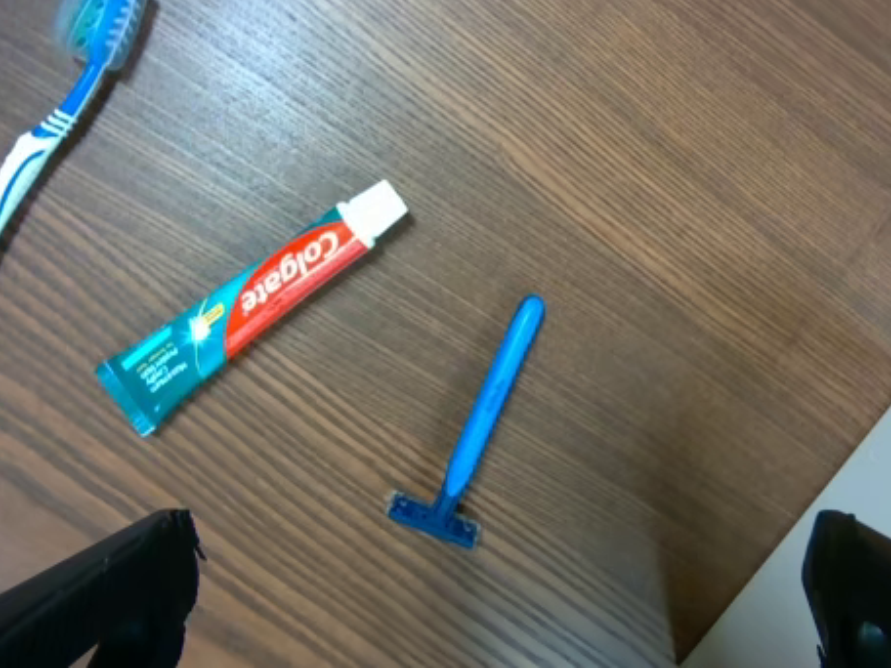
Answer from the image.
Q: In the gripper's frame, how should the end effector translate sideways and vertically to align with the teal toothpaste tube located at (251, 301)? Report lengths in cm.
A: Move the gripper 10 centimeters left and 3 centimeters down.
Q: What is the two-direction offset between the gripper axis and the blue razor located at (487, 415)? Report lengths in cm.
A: To line the gripper up with the blue razor located at (487, 415) in its own frame, it should move 1 centimeter left and 8 centimeters down.
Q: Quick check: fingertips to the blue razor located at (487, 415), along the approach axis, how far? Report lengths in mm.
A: Still 153 millimeters.
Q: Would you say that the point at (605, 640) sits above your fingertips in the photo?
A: No.
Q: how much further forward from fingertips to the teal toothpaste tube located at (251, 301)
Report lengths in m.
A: Estimated 0.16 meters.
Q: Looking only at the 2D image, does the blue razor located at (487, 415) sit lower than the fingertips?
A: No.
